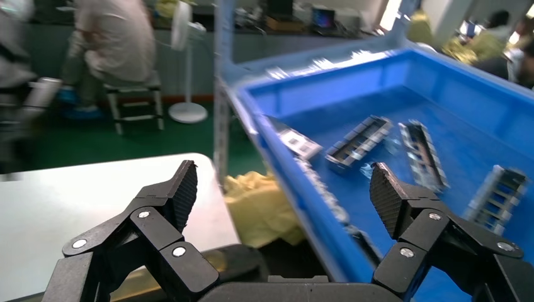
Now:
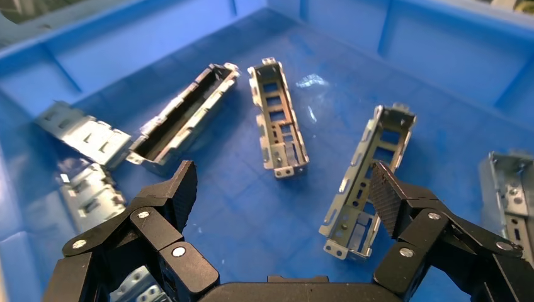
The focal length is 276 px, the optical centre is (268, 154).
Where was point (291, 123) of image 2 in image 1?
[427, 164]
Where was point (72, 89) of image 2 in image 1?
[277, 110]
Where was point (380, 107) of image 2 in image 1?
[497, 165]
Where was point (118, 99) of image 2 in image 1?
[303, 123]
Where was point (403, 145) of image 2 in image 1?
[518, 193]
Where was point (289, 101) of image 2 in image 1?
[430, 149]
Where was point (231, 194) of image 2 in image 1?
hidden
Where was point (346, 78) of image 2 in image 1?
[468, 145]
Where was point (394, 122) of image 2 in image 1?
[507, 179]
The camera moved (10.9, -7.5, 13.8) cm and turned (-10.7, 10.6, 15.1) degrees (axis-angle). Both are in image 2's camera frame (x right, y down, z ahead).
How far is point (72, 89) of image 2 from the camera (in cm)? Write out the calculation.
Match in image 1: (277, 110)
Lens distortion: small
Corrected for the turn = (277, 110) rotated by (10.7, -10.6, -15.1) degrees = (205, 60)
Disparity in x = 205 - 72 = 133 px
Pixels from centre = 205 - 268 = -63 px
Depth = (focal length * move right - pixels from centre * move ahead) / disparity = (276 * 10.9 - (-63) * 13.8) / 133 = (3008.4 - (-869.4)) / 133 = 3877.8 / 133 = 29.2 cm
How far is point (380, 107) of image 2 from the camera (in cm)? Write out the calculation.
Match in image 1: (497, 165)
Lens distortion: small
Corrected for the turn = (497, 165) rotated by (10.7, -10.6, -15.1) degrees = (416, 67)
Disparity in y = 67 - 107 = -40 px
Pixels from centre = 67 - 154 = -87 px
Depth = (focal length * move down - pixels from centre * move ahead) / disparity = (276 * (-7.5) - (-87) * 13.8) / (-40) = (-2070 - (-1200.6)) / (-40) = -869.4 / (-40) = 21.7 cm
